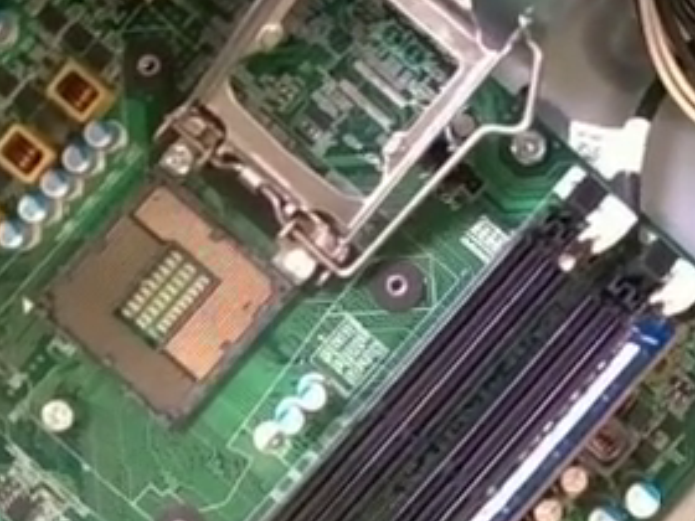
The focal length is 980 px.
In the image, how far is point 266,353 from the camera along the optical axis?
0.227 meters

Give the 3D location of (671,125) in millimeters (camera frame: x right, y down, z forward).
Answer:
(78, -33, 233)

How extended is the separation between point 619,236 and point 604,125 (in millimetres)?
39

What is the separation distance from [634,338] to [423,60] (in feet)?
0.258

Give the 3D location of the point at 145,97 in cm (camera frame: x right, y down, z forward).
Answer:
(-4.6, -3.7, 22.8)

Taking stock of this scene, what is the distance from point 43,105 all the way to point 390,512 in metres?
0.122

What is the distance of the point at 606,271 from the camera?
0.217 m

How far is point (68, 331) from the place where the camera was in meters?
0.225

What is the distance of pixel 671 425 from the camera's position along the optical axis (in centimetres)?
22.4

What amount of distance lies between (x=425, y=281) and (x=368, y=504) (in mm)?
52

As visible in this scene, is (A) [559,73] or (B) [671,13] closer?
(B) [671,13]

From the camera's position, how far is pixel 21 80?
0.749 feet

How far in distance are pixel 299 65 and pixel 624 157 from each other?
78 mm

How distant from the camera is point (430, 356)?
0.718 feet

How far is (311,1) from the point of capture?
22.6 centimetres

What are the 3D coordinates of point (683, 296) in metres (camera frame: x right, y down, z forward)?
(0.072, 0.008, 0.206)

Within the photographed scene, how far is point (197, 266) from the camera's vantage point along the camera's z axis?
226 mm

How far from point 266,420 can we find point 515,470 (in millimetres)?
58

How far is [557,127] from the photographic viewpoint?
0.234 metres
